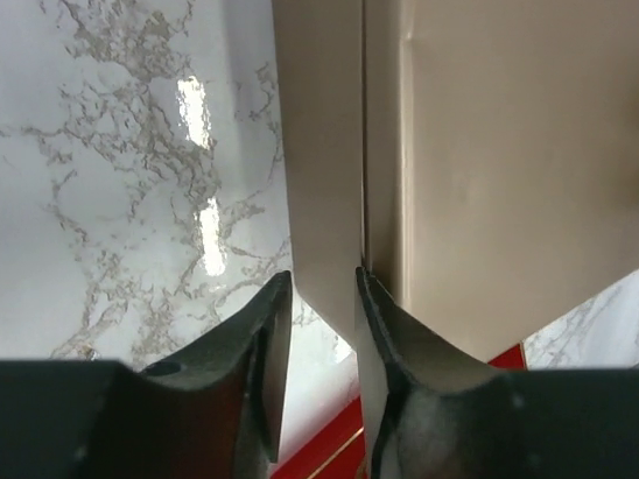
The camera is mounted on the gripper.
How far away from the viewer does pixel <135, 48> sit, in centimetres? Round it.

Somewhere near 14 cm.

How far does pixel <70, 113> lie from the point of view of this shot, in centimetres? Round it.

Around 13 cm.

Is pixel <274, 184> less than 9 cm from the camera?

No

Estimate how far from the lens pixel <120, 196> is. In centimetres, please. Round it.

15 cm or so.

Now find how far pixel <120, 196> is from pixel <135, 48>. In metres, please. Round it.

~0.05 m

